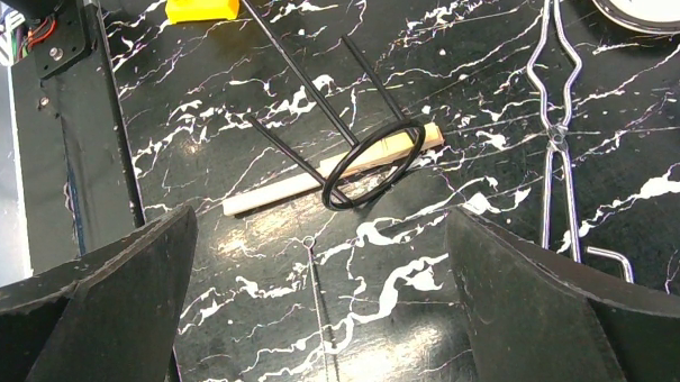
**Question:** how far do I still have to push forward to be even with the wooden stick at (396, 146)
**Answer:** 5.0 inches

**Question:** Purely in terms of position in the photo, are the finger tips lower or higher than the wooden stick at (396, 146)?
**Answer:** lower

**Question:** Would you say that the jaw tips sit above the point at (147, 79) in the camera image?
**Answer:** no

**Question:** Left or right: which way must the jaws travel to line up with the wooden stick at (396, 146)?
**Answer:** right

